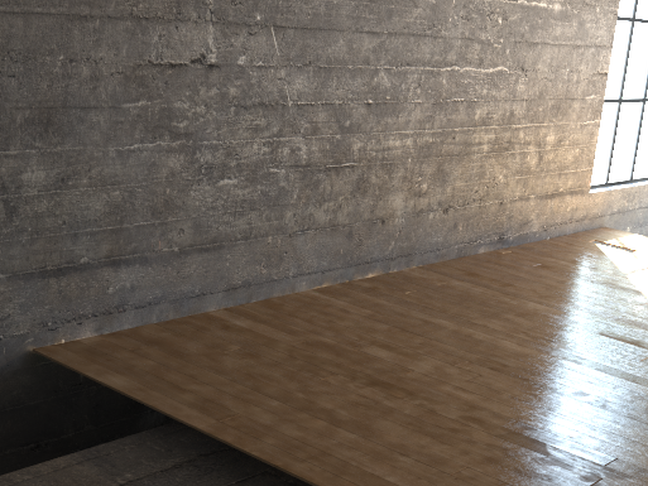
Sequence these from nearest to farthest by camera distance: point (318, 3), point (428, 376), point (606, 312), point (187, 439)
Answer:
point (187, 439) < point (428, 376) < point (318, 3) < point (606, 312)

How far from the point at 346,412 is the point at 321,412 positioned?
0.07 metres

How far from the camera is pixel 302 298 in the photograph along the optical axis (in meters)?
4.18

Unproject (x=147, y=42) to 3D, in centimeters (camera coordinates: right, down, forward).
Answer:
(-54, -61, 343)

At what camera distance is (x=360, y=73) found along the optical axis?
4242 mm

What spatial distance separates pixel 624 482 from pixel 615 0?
3.46 meters

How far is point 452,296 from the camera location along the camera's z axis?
4.43 m

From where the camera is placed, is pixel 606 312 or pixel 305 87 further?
pixel 606 312

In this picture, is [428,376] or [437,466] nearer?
[437,466]

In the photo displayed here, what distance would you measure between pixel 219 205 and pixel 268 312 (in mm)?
433

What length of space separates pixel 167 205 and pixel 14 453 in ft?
2.96

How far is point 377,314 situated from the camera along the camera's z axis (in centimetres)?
408

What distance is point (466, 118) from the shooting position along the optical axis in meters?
4.87

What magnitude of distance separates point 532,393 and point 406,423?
0.54 m

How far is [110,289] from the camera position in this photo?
355cm

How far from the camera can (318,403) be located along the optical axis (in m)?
3.18

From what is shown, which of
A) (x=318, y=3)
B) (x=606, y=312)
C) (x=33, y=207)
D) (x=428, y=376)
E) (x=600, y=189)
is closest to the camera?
(x=33, y=207)

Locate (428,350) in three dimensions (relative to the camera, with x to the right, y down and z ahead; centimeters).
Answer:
(35, 36, 374)

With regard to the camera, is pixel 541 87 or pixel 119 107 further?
pixel 541 87

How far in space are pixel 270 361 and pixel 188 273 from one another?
0.51 meters

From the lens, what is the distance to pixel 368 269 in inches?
180

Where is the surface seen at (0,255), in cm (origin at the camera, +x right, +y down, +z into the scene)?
(-92, 4, 321)

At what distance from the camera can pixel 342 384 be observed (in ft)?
11.0
